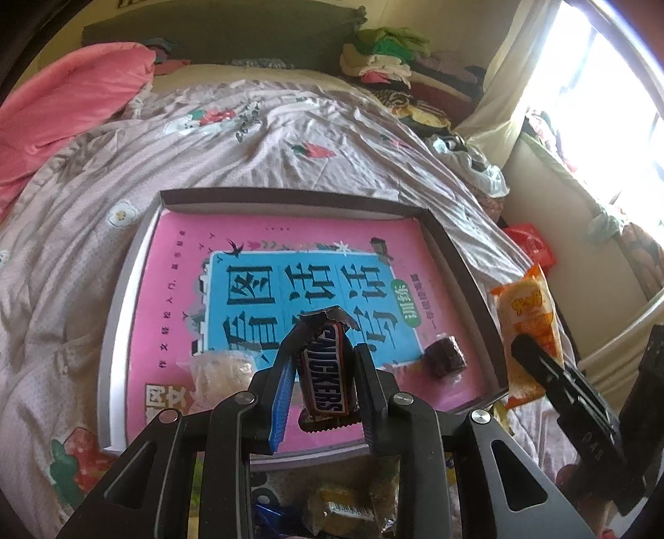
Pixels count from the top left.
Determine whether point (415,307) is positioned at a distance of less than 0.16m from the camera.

No

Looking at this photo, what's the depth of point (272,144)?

0.361m

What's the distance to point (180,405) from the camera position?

0.130m

